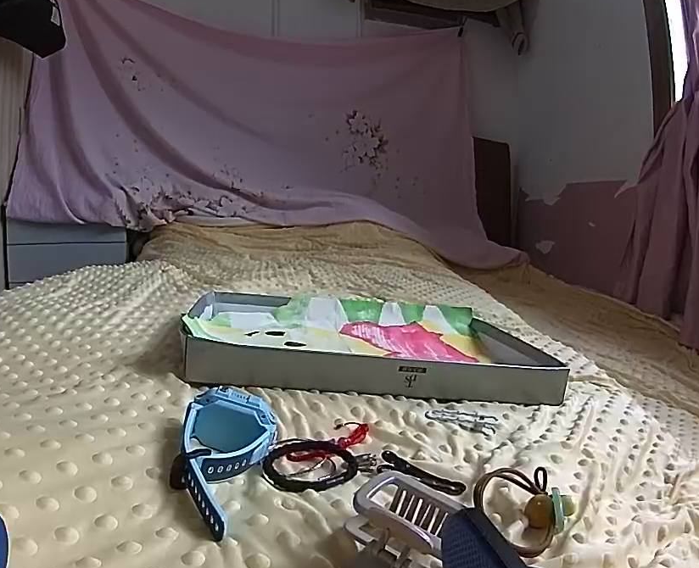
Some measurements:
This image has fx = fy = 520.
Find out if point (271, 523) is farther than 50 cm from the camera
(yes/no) No.
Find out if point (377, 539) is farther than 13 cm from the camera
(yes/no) Yes.
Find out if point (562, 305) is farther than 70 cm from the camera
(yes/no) Yes.
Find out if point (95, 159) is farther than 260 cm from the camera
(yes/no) No.
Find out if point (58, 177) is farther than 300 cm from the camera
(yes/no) No.
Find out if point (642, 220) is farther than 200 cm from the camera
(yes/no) No.
